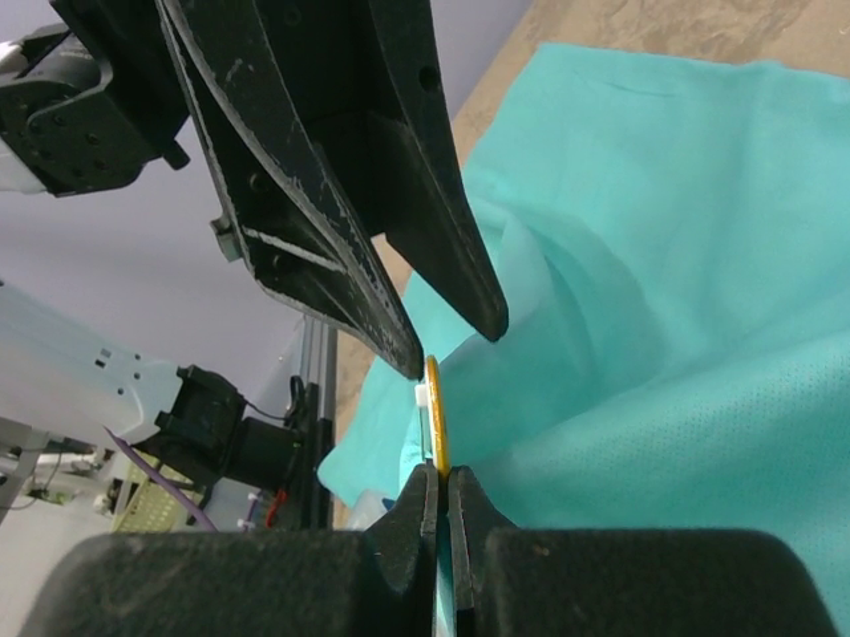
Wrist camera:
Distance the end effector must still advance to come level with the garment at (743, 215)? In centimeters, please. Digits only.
12.5

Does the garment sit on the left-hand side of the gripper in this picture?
No.

